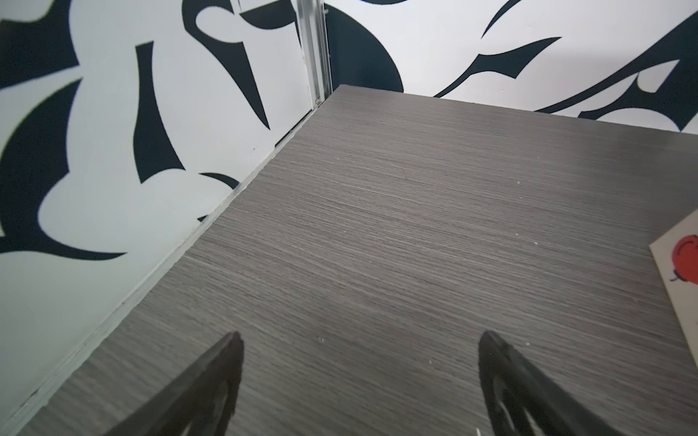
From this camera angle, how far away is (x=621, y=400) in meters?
0.139

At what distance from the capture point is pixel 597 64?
32.3 cm

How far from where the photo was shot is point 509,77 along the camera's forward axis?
0.366m

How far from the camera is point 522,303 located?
0.580 ft

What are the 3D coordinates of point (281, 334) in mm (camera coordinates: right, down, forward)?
(-54, 82, 170)

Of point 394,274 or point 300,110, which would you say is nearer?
point 394,274

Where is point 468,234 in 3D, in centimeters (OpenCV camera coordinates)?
(9.9, 2.1, 21.8)

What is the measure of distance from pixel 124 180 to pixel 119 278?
9.1 centimetres

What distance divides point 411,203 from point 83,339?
1.068 ft

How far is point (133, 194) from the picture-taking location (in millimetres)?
232

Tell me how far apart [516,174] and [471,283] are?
146 mm

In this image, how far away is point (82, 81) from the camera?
18.4 centimetres

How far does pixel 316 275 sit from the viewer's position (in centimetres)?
19.8

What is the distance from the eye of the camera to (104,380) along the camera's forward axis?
15.8 cm

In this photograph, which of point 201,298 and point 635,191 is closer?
point 201,298

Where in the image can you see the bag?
(677, 287)

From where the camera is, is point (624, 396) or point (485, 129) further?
point (485, 129)

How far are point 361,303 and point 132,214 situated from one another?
0.235 m
